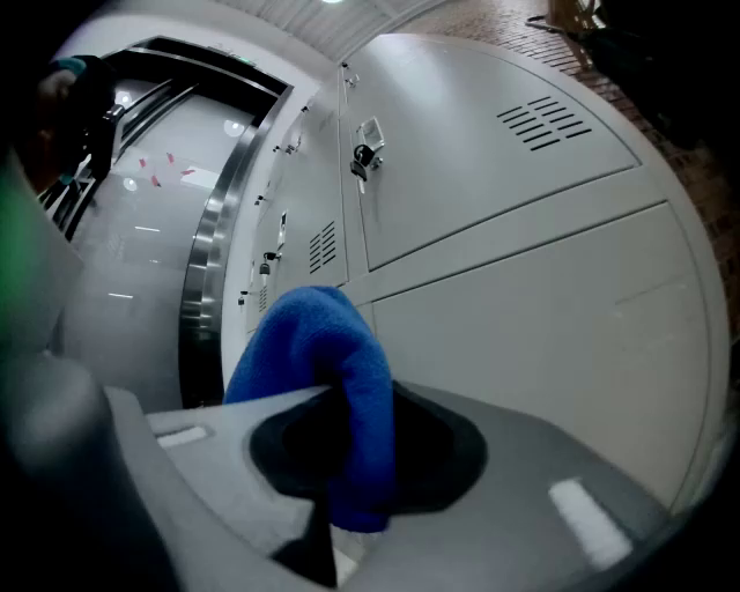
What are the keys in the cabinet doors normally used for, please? Locking and unlocking the doors
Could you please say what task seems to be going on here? Handling a cloth near some lockers
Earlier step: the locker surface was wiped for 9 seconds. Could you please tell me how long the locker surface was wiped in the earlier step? 9 seconds
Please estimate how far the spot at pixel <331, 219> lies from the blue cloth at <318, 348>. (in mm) 216 millimeters
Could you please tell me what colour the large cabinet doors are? Light grey
